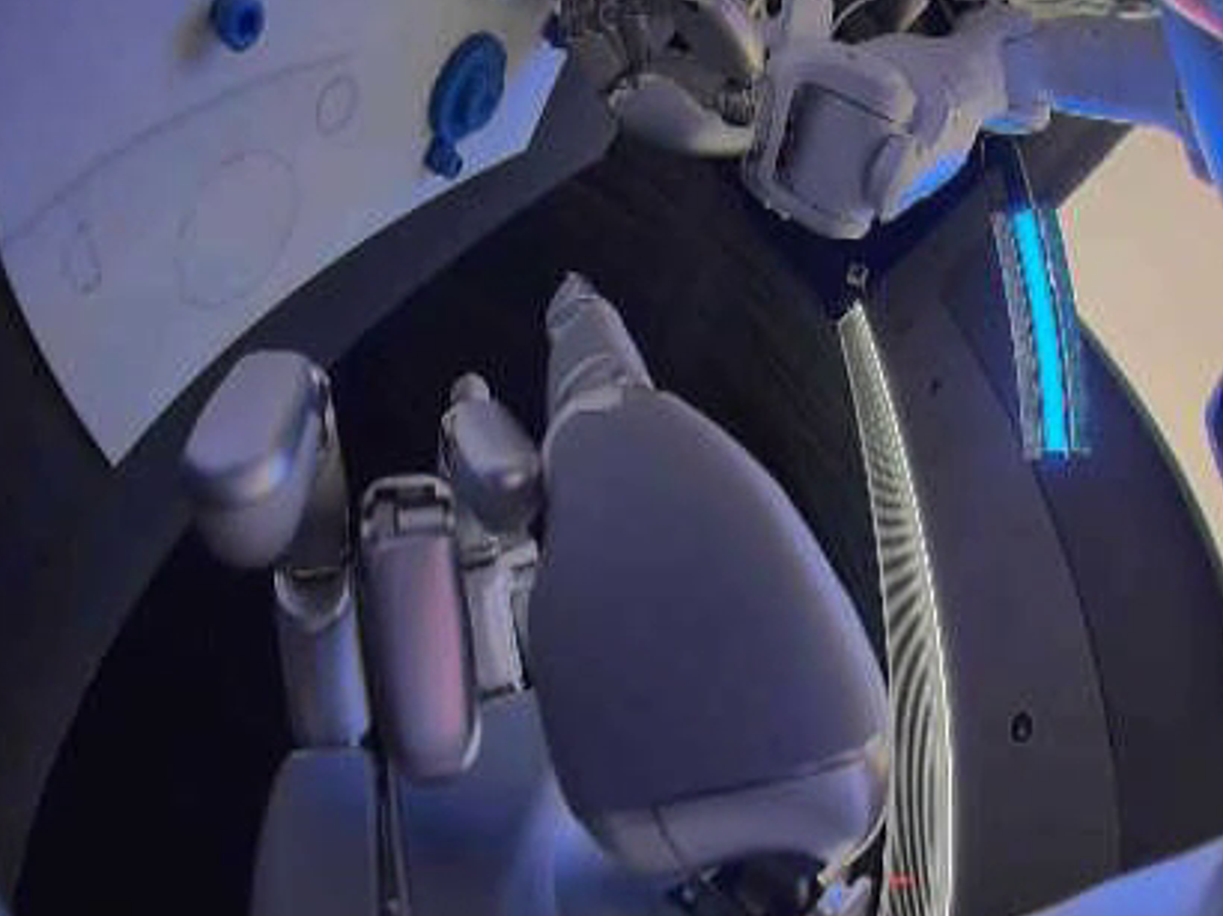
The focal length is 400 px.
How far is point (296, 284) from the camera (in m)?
0.18
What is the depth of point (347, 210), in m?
0.19
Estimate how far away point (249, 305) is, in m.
0.16
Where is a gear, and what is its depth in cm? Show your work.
Position in the image: (469, 88)
Edges: (429, 166), (494, 38)
Apparent size = sqrt((494 - 429)**2 + (166 - 38)**2) = 144 px
True size ~ 7.8 cm
Distance from the camera = focal length * true size / apparent size = 400 * 7.8 / 144 = 21.7 cm
